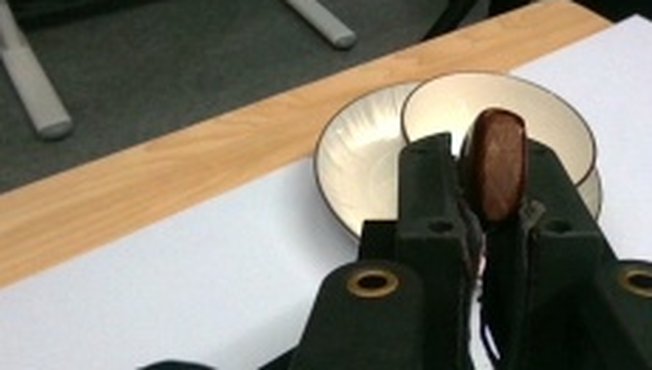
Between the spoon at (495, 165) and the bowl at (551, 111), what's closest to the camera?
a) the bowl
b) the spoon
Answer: b
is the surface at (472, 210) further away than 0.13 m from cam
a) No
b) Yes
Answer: a
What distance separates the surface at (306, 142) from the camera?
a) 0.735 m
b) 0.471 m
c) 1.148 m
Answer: b
